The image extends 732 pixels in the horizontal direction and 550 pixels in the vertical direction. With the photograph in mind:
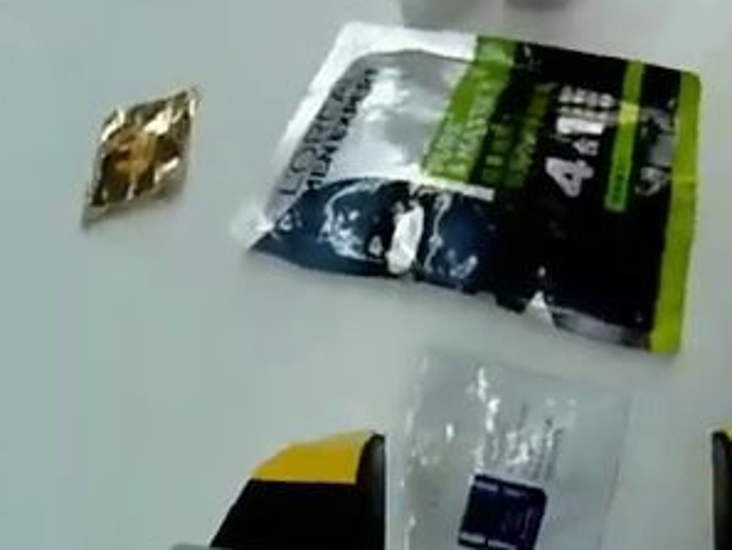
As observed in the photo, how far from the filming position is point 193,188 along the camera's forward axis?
211mm

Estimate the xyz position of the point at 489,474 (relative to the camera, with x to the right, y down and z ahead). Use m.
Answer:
(0.032, 0.057, 0.139)

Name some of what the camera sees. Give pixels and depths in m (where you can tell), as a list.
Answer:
- gold packet (144, 156): 0.226 m
- clear sachet (508, 474)
- tabletop (16, 346)
- green pouch (489, 178): 0.169 m

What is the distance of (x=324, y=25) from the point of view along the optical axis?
0.761 feet

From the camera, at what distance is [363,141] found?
0.622 ft

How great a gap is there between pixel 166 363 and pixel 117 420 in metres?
0.033

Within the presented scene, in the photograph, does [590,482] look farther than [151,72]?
No

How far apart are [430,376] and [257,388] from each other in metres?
0.058

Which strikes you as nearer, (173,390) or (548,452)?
(548,452)

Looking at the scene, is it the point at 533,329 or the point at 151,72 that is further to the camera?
the point at 151,72

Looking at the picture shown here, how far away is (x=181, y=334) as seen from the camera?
0.186 m

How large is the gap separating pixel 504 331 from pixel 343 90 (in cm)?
11.8

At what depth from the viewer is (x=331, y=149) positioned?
0.632 feet

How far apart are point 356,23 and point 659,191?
0.157 meters

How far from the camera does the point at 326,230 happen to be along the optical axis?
17.9 cm

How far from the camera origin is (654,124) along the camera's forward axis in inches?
6.40

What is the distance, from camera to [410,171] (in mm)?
179

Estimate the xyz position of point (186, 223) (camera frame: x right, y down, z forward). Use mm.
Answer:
(-75, -19, 205)
